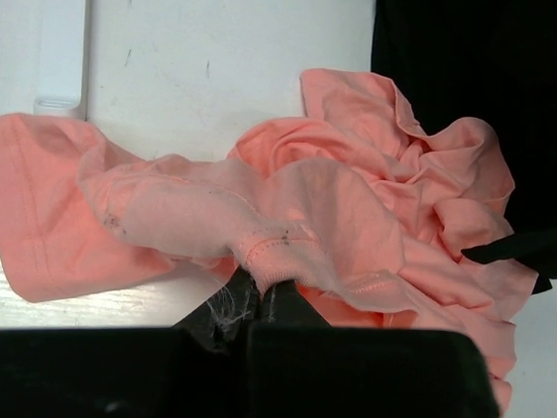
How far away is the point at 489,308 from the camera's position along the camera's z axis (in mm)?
294

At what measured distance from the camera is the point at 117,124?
0.303 metres

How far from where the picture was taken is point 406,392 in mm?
30

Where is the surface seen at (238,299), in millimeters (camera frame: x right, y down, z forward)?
(-10, 23, 98)

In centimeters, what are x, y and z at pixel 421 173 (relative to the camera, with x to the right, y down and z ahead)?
(12.3, -3.0, 33.2)

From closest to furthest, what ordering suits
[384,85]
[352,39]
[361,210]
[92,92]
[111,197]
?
1. [111,197]
2. [361,210]
3. [92,92]
4. [384,85]
5. [352,39]

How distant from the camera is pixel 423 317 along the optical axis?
26.2 centimetres

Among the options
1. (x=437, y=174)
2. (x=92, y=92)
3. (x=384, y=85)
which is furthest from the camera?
(x=384, y=85)

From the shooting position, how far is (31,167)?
273 mm

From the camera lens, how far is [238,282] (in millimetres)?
112

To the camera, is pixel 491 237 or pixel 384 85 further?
pixel 384 85

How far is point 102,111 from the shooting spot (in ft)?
0.992

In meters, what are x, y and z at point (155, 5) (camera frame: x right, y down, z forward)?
(-0.106, -0.176, 0.341)

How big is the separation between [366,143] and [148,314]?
8.05 inches

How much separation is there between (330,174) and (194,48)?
17.9cm

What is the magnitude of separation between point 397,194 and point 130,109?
0.226m

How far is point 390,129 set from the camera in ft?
1.210

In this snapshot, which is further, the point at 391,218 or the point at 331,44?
the point at 331,44

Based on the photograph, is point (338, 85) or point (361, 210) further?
point (338, 85)

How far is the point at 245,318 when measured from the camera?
0.086m

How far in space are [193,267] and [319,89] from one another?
189 mm

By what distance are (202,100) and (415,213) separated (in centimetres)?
20.3

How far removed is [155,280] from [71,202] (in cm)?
8.0
